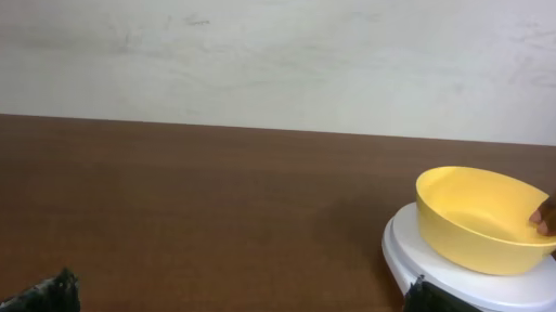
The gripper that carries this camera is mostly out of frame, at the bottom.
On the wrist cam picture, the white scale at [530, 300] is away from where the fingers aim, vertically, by 14 cm down.
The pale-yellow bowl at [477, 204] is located 35 cm from the end effector's fingertips.
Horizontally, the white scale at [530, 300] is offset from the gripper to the right.
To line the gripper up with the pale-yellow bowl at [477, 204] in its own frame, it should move 23 cm right and 11 cm down.
